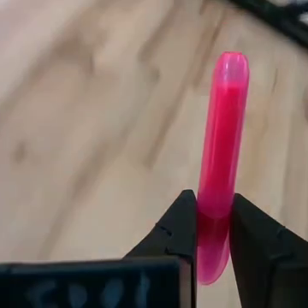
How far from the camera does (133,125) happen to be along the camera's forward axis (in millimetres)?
347

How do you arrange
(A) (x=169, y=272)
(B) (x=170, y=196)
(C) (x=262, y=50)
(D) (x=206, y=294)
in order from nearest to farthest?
1. (A) (x=169, y=272)
2. (D) (x=206, y=294)
3. (B) (x=170, y=196)
4. (C) (x=262, y=50)

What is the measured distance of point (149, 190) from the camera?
1.025 feet

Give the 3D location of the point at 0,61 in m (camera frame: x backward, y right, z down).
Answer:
(-0.339, -0.173, -0.106)

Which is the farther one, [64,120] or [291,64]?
[291,64]

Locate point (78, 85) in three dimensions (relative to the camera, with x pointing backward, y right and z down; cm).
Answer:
(-35.3, -9.1, -8.3)

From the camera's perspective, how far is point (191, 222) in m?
0.077

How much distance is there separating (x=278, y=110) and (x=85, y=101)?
0.303m

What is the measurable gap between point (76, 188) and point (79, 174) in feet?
0.054

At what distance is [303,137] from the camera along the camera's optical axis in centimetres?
42.6

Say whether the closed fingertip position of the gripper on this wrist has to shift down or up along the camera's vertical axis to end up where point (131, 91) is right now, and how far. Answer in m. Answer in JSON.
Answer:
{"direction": "up", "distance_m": 0.103}

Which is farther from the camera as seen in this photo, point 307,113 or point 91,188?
point 307,113

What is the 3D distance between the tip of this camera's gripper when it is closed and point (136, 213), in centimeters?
19.8

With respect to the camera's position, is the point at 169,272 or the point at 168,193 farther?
the point at 168,193

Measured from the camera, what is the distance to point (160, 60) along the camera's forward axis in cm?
41.4

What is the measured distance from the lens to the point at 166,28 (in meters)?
0.453

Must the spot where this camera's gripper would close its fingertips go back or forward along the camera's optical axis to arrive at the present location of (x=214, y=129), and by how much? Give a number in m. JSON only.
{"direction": "back", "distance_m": 0.022}

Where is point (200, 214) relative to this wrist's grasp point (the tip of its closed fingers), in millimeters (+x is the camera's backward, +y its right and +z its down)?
(16, -9, 0)

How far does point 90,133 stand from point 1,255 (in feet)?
0.476

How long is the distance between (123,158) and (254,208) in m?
0.245

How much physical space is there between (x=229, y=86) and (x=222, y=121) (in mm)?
11

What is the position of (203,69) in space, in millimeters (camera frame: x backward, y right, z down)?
(-432, 78, -133)

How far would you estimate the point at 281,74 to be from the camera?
0.488 m

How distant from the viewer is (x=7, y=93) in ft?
1.057

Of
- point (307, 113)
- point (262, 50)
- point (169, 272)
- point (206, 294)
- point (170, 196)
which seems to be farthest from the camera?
point (262, 50)

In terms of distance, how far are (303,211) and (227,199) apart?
0.327 meters

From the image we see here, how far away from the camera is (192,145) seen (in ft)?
1.173
